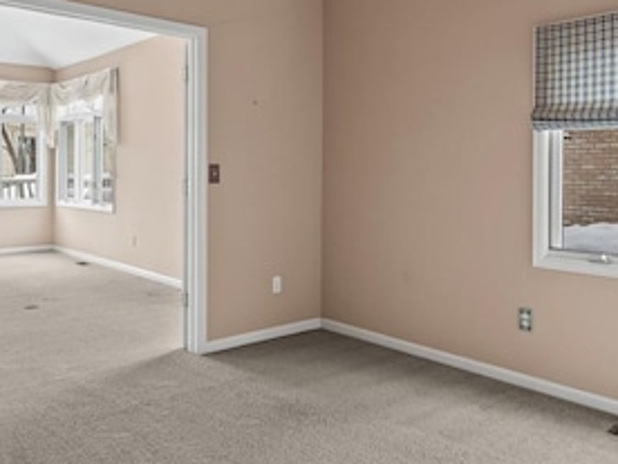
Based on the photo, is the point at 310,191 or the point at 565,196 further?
the point at 310,191

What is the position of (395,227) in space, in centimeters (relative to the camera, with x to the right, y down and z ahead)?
(54, -4, 436)

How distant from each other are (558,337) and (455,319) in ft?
2.08

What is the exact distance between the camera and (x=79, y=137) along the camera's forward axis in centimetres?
860

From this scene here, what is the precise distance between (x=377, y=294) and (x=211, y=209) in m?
1.25

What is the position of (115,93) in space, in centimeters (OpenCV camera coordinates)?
(-224, -161, 746)

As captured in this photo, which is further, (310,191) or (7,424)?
(310,191)

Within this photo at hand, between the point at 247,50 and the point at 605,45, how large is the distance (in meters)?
2.12

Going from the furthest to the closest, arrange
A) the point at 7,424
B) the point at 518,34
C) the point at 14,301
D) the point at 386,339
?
the point at 14,301, the point at 386,339, the point at 518,34, the point at 7,424

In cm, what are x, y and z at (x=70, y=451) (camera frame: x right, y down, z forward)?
(-101, 91, 282)

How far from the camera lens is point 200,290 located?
4.22 meters

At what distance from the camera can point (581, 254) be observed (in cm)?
352

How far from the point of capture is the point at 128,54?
286 inches

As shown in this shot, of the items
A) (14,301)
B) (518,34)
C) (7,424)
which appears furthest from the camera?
(14,301)

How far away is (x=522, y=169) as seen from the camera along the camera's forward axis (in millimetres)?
3653

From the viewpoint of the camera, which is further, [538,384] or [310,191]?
[310,191]

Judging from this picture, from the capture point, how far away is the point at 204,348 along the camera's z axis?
424cm

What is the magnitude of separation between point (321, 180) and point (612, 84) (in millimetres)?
2119

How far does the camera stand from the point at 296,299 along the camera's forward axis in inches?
189

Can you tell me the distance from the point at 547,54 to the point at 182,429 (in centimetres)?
258

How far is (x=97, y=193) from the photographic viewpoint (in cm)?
822

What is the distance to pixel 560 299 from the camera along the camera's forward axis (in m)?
3.58

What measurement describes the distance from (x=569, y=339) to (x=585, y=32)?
5.06ft
